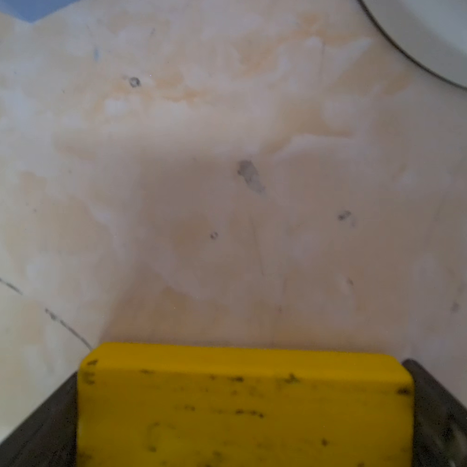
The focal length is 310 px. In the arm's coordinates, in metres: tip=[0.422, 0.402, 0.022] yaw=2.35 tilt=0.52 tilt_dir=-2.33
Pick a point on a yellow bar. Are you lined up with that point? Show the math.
Yellow bar: at (259, 416)
Where the gripper would land: (233, 392)
Gap right in the picture ≈ 0.006 m
Gap up in the picture ≈ 0.002 m
Picture right, in the arm's axes = (cos(yaw), sin(yaw)) = (cos(2.35), sin(2.35)) = (-0.703, 0.711)
Picture up, in the arm's axes = (-sin(yaw), cos(yaw)) = (-0.711, -0.703)
Move = gap right × picture right + gap up × picture up = 0.006 × (-0.703, 0.711) + 0.002 × (-0.711, -0.703) = (-0.006, 0.003) m
New position = tip + move = (0.422, 0.402) + (-0.006, 0.003) = (0.416, 0.405) m
Length of the move = √((-0.006)² + 0.003²) = 0.007 m
Lined up (within 0.02 m)? 0.007 < 0.02, so yes
